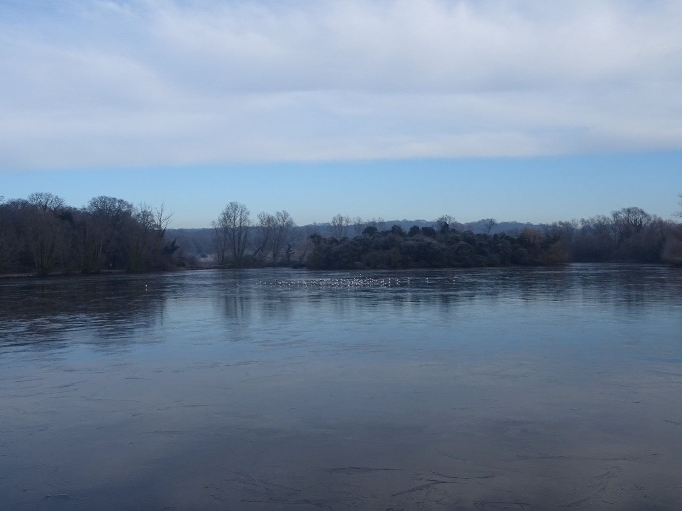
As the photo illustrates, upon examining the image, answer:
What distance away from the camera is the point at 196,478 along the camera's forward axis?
5.12 metres

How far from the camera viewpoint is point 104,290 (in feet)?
95.9

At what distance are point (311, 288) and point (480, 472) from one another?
22.4 m

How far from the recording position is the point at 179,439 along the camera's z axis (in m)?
6.12

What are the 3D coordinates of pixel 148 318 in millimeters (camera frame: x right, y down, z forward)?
(-5066, 1659, 16445)

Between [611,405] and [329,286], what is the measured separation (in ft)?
70.3

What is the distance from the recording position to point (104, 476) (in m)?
5.20

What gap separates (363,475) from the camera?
5131 millimetres

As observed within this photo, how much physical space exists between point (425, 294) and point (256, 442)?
17.1m

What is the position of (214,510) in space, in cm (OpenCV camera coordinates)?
(-91, 184, 453)

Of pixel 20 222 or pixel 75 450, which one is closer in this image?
pixel 75 450

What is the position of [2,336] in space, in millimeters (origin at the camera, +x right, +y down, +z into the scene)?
(-7288, 1750, 13383)

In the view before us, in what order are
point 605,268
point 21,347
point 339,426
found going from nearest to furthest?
point 339,426
point 21,347
point 605,268

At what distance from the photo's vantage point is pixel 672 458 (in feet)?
18.1

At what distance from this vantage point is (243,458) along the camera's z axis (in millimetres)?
5569

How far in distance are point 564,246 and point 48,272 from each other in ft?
173

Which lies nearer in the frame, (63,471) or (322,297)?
(63,471)

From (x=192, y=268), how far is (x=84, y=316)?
51.3 m

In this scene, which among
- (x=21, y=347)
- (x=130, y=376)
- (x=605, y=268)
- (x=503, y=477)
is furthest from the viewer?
(x=605, y=268)

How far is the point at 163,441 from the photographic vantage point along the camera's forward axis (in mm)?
6072

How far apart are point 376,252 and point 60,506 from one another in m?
49.1

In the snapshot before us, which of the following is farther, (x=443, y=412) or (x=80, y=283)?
(x=80, y=283)

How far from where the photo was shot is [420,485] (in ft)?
16.2
